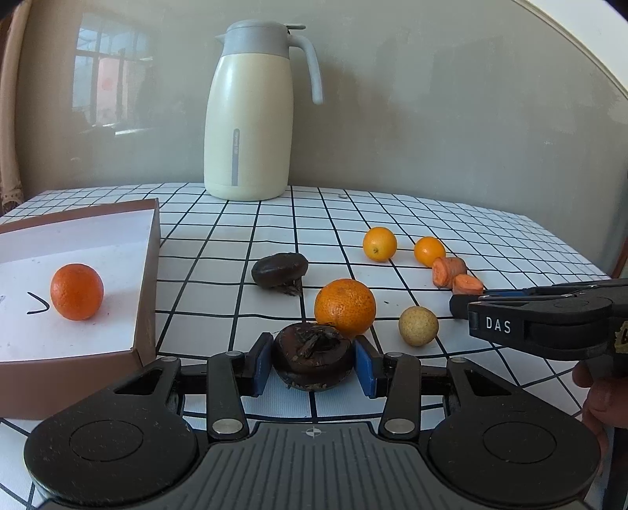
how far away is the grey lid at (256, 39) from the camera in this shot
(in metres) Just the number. 0.298
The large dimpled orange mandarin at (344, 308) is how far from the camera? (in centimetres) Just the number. 17.2
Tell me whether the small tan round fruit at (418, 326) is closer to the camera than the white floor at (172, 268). Yep.
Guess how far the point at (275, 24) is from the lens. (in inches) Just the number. 11.6
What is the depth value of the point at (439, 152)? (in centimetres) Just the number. 51.6
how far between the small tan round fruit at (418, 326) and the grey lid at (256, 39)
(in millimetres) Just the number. 393
